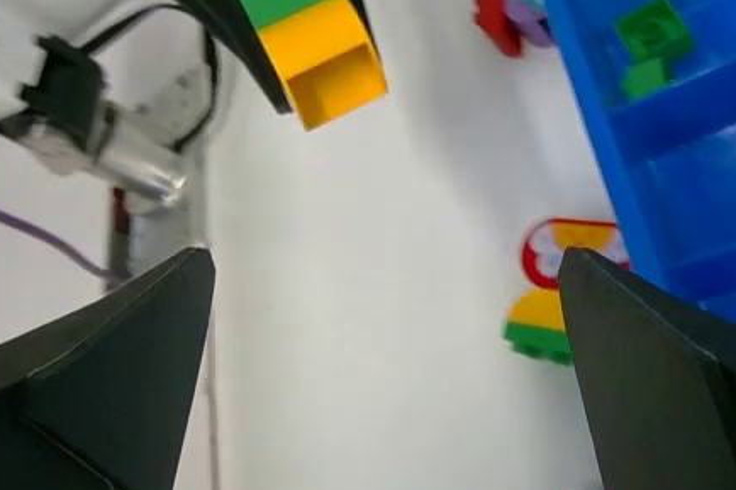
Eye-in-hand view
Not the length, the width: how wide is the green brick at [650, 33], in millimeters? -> 31 mm.
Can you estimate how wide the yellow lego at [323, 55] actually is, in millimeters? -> 31 mm.
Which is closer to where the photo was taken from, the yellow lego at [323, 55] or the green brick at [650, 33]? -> The yellow lego.
